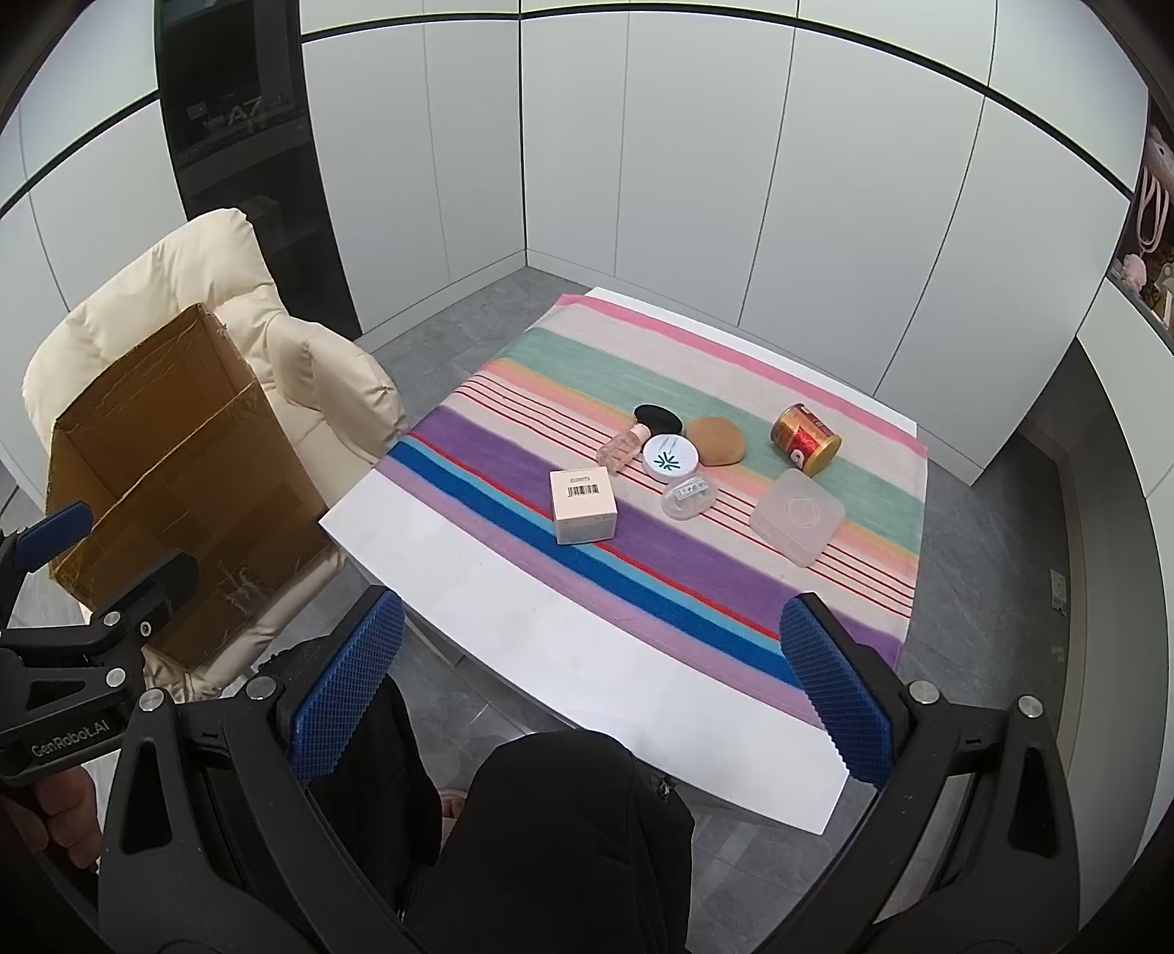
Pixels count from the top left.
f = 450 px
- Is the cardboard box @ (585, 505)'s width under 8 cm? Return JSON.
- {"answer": true}
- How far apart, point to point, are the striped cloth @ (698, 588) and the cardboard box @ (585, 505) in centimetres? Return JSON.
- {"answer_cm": 12.4}
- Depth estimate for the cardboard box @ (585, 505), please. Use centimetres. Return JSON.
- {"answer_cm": 37.9}
